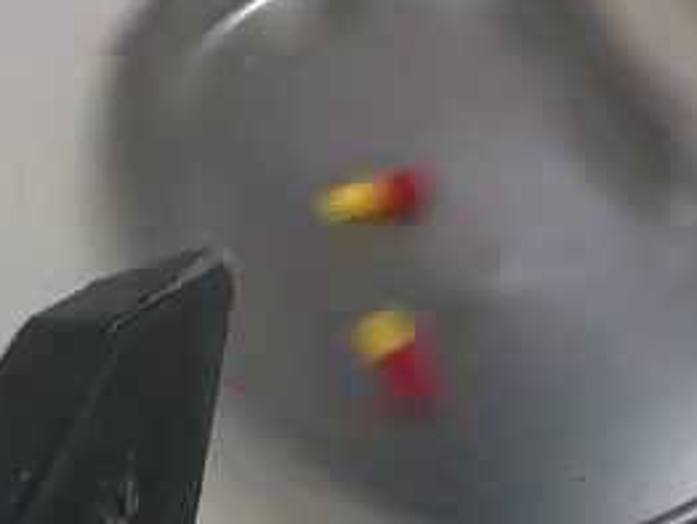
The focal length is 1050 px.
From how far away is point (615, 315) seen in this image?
0.20 metres

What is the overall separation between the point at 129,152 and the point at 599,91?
9.6 centimetres

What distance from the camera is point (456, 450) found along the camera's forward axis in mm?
190

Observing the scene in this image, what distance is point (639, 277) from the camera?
0.652 feet

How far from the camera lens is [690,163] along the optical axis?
0.20 metres

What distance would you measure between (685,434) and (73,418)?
0.14 m

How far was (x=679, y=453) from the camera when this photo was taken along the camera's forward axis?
0.18m

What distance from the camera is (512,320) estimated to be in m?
0.20

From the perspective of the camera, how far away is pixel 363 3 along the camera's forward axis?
0.811 feet

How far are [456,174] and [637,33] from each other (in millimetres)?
56

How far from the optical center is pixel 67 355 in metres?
0.08

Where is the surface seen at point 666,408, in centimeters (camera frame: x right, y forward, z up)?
(5.7, 18.4, -2.6)

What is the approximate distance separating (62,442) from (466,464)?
0.13 m

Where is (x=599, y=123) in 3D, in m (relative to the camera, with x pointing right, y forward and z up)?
(0.052, 0.214, 0.029)

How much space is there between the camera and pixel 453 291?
0.21 meters

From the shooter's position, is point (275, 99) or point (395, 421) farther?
point (275, 99)

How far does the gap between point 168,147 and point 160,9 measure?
3.5 cm

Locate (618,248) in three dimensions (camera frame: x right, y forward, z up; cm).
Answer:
(5.3, 20.3, 0.3)

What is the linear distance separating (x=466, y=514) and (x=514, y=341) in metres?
0.04
